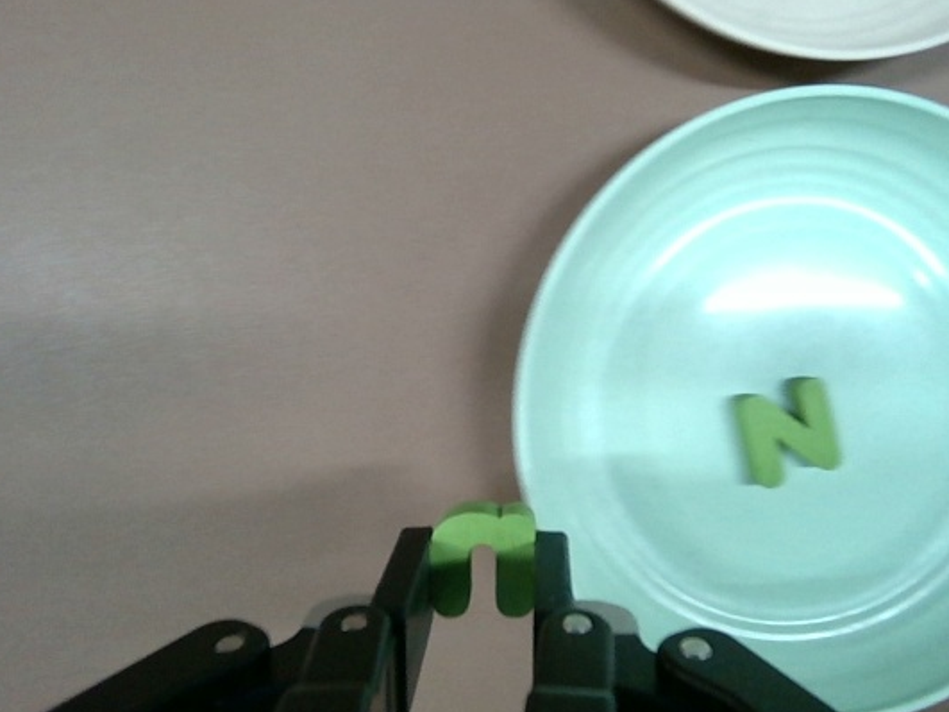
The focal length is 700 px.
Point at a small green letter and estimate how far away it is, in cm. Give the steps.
Pixel: (767, 428)
Opposite edges: (743, 443), (831, 420)
Apparent span = √((831 - 743)² + (443 - 420)²) = 91 px
Real span ≈ 3.0 cm
Depth = focal length · real span / apparent span = 700 · 3.0 / 91 = 23.1 cm
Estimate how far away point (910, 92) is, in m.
0.240
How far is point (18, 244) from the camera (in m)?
0.213
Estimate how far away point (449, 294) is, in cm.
22.6
